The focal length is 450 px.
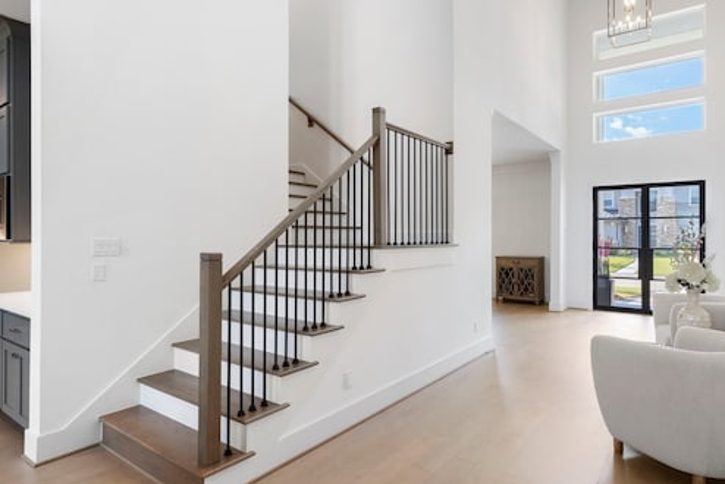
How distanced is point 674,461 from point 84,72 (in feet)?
13.5

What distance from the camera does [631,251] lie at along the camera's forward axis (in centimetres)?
773

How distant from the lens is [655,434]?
2224mm

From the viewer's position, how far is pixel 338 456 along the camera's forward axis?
2790 millimetres

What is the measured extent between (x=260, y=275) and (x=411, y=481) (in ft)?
7.80

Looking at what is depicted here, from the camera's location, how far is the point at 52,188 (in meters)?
2.89

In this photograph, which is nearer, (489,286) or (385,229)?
(385,229)

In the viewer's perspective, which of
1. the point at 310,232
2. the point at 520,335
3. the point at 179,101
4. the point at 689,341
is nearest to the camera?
the point at 689,341

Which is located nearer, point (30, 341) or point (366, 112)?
point (30, 341)

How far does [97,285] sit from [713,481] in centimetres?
387

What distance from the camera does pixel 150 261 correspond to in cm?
332

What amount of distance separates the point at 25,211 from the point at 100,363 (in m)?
1.15

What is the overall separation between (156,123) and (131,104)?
19 centimetres

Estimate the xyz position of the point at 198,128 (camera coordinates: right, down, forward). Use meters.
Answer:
(-1.24, -0.87, 3.58)

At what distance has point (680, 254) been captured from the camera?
3.41 meters

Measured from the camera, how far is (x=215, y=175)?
3683 mm

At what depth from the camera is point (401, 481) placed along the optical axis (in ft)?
8.07

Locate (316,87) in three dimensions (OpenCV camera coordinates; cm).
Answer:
(-54, -188, 558)

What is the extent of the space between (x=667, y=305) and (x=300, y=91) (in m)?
4.88

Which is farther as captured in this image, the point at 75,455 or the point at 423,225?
the point at 423,225

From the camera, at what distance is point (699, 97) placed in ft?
23.1

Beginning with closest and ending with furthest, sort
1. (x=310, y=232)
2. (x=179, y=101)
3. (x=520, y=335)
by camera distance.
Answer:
1. (x=179, y=101)
2. (x=310, y=232)
3. (x=520, y=335)

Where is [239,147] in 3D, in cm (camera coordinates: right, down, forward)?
(-100, -78, 384)
